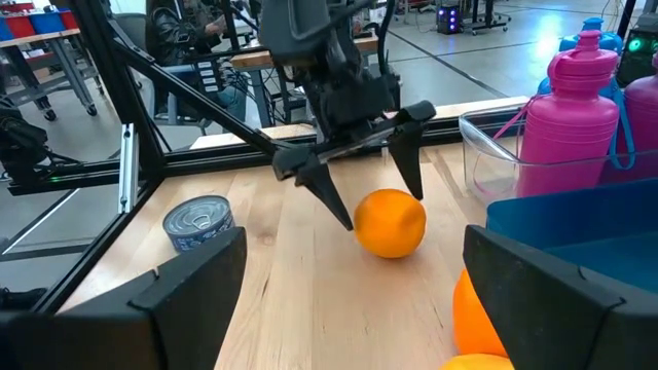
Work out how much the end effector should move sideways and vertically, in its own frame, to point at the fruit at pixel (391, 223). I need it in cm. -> right by 5.3 / down by 10.0
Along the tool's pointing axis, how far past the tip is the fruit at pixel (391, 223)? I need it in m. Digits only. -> 0.204
